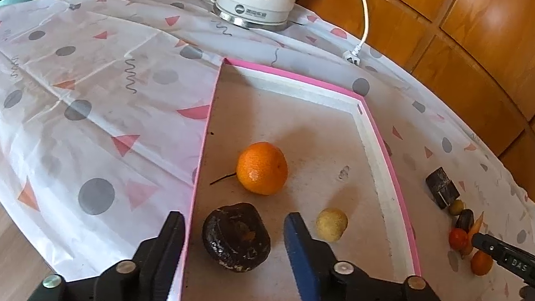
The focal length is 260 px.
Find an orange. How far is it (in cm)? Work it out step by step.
Pixel: (261, 171)
Endpoints: (238, 159), (287, 176)
Size in pixels = √((287 − 238)² + (176 − 159)²) = 52 px
Actual size ≈ 3.9 cm
Distance = focal length × actual size / size in pixels = 260 × 3.9 / 52 = 19.5 cm
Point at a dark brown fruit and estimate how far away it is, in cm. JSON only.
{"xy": [236, 239], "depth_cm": 14.7}
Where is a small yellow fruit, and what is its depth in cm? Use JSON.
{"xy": [331, 221], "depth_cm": 17.5}
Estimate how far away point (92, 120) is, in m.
0.212
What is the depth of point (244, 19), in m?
0.409
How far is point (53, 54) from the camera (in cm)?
26.6
